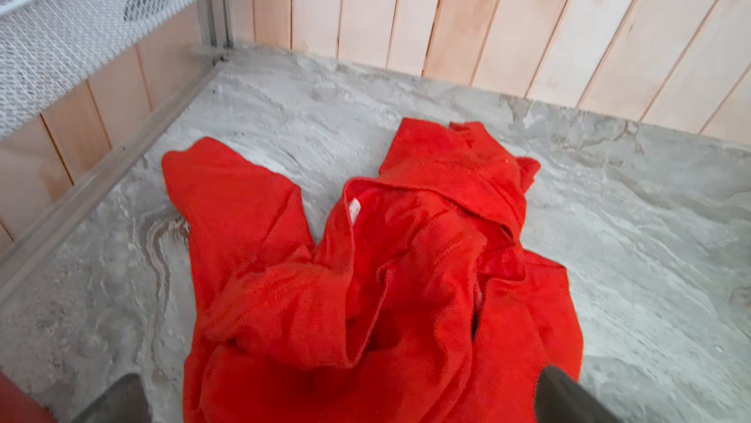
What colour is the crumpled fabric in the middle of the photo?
The crumpled fabric is bright red.

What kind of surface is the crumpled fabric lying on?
A grey marble-patterned surface

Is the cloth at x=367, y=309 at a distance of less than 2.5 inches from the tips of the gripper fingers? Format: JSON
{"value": false}

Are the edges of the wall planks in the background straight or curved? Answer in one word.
Straight

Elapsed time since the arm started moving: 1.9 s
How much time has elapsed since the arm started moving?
1.9 s have elapsed since the arm started moving.

